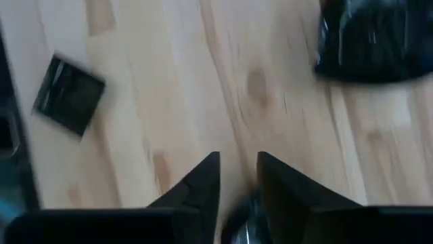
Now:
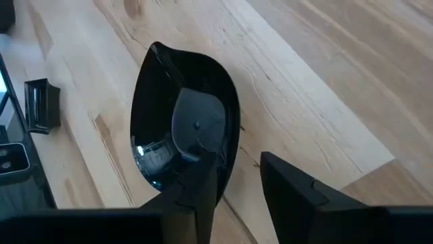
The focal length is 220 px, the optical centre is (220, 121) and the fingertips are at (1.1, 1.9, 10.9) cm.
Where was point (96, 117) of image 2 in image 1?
[155, 152]
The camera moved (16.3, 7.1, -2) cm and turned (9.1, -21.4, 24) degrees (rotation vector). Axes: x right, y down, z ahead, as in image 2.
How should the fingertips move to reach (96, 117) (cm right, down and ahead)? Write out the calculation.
Same point in image 1: (155, 152)
Lens distortion: small
Corrected for the turn = (155, 152) rotated by (-9.1, 21.4, -24) degrees = (262, 194)
Disparity in x = 262 - 96 = 166 px
Pixels from centre = 262 - 220 = 42 px
Depth = (focal length * move right - pixels from centre * move ahead) / disparity = (220 * 16.3 - 42 * (-2)) / 166 = (3586 - (-84)) / 166 = 3670 / 166 = 22.1 cm
Right of the camera ~ -12.7 cm
Down from the camera ~ -0.4 cm
From the fingertips = (right, down, depth) - fingertips = (-12.7, -0.4, 22.1) - (1.1, 1.9, 10.9) = (-13.8, -2.3, 11.2) cm
If I closed now, would that point be between the fingertips? no
